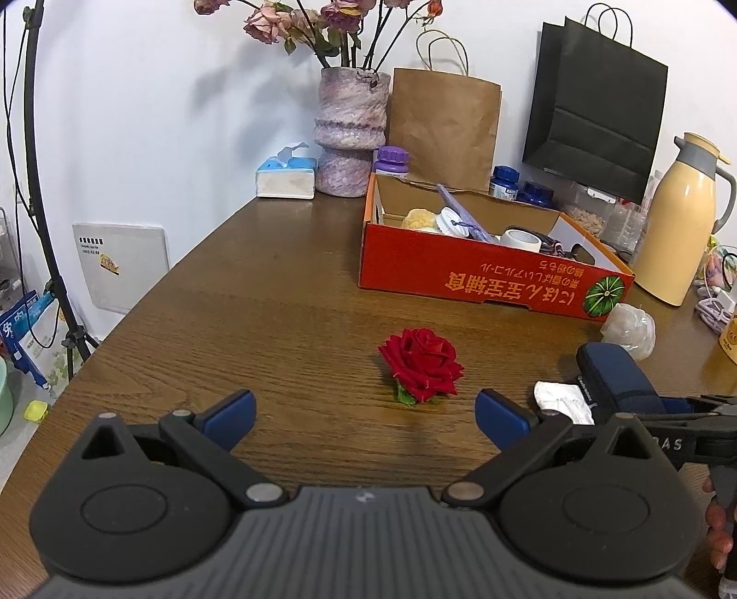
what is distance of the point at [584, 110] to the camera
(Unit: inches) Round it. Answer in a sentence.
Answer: The point at [584, 110] lies at roughly 18 in from the camera.
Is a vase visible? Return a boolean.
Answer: True
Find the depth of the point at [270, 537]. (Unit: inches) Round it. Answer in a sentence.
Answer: The picture puts the point at [270, 537] at a depth of 2 in.
